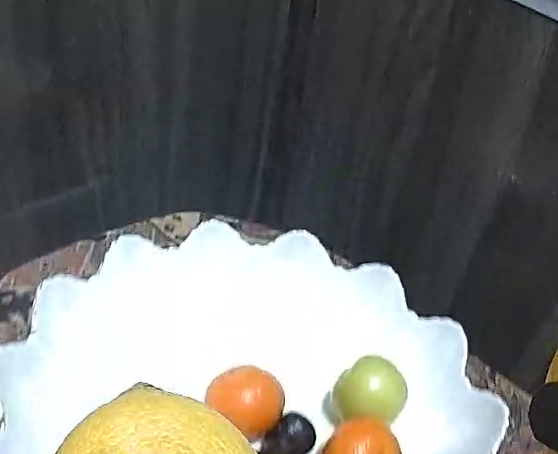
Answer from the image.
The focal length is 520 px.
(1) How far back from the lens is the small oranges at column 246, row 395?
Solution: Around 27.6 cm.
(2) Of the two, the spot at pixel column 252, row 293 and the spot at pixel column 461, row 87, which is closest to the camera?
Solution: The nearer one is the spot at pixel column 252, row 293.
(3) Which of the two, the spot at pixel column 298, row 249 or the spot at pixel column 343, row 38, is further from the camera?
Solution: It's the spot at pixel column 343, row 38.
